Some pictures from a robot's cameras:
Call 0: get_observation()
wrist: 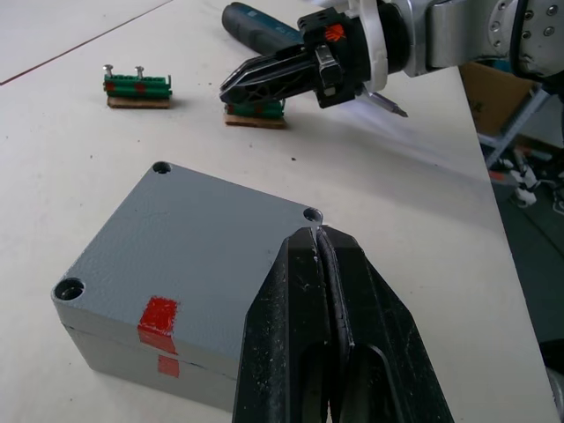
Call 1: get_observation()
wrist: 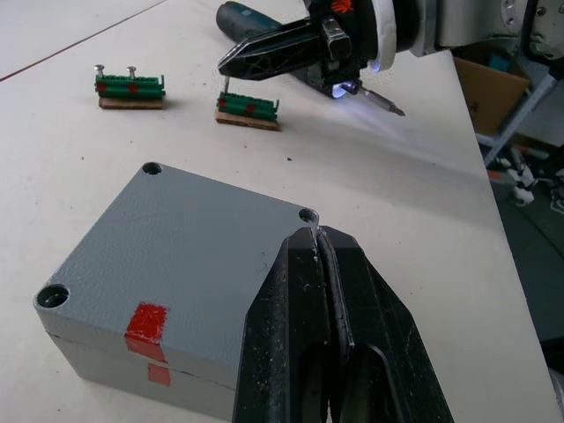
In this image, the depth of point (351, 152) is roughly 27.8 cm.
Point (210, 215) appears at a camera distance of 13.4 cm.
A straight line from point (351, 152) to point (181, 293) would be 20.4 cm long.
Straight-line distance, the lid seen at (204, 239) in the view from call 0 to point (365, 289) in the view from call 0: 7.4 cm.
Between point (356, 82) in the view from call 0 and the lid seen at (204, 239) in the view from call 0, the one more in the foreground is the lid seen at (204, 239) in the view from call 0.
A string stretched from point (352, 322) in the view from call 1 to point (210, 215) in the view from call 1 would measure 8.5 cm.
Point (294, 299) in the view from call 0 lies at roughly 6.5 cm from the camera.
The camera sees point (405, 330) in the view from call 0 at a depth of 6.3 cm.
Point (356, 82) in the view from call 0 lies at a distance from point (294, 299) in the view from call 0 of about 20.9 cm.
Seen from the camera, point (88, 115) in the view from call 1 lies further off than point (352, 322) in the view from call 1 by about 18.3 cm.
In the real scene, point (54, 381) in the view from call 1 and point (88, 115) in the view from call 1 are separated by 18.1 cm, point to point.
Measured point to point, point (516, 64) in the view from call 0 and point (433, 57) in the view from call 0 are 5.0 cm apart.
